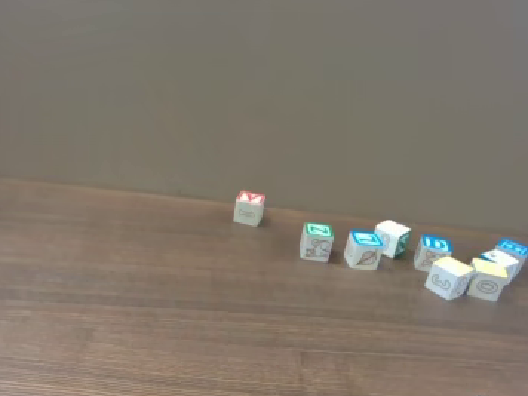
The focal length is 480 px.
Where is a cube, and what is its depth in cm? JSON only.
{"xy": [315, 232], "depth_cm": 51.2}
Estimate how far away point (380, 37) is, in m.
0.533
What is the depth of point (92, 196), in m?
0.596
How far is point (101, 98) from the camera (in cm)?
57.1
